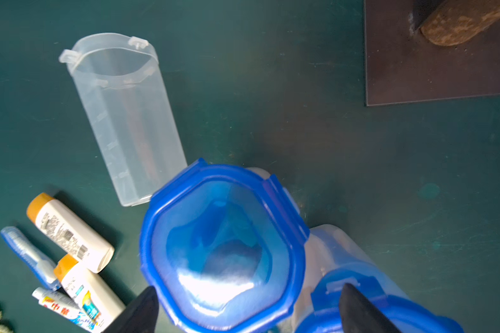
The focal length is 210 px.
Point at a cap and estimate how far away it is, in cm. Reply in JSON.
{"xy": [43, 197], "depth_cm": 27.3}
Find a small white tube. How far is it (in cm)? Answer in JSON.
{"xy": [55, 220], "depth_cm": 26.6}
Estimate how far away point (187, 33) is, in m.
0.251
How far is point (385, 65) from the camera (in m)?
0.218
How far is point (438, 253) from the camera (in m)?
0.224
